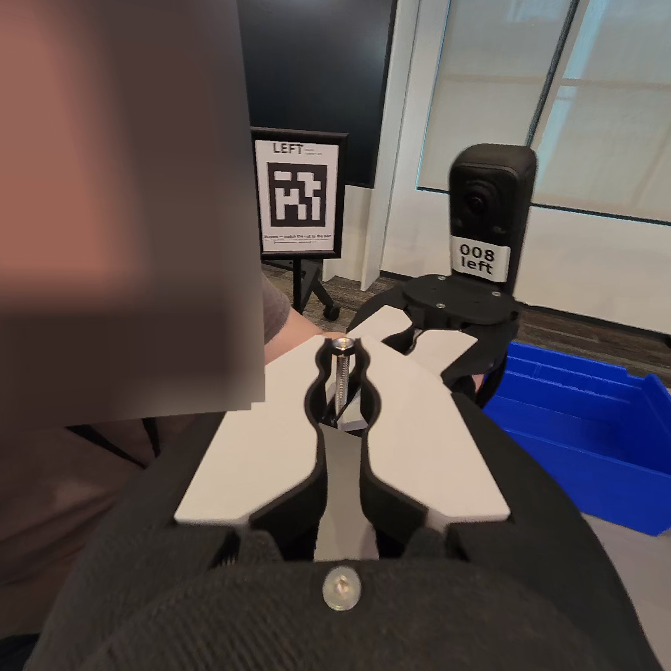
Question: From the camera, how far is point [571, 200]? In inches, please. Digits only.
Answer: 93.2

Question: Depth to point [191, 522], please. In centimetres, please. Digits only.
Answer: 6.2

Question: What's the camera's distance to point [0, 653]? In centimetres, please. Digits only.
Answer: 34.5

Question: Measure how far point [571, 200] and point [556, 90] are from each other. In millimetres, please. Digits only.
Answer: 691

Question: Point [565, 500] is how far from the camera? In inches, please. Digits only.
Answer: 2.5

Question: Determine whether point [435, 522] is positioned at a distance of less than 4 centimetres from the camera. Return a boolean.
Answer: False

